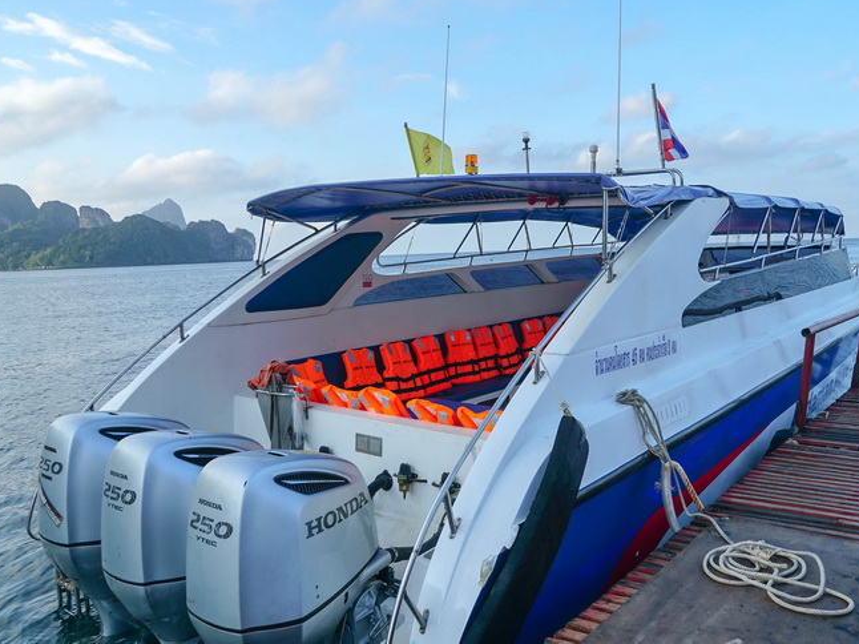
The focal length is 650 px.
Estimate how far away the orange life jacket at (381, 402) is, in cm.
360.5
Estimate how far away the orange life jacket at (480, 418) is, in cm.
331.8
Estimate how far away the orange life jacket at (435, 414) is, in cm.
341.6
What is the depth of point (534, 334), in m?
6.848
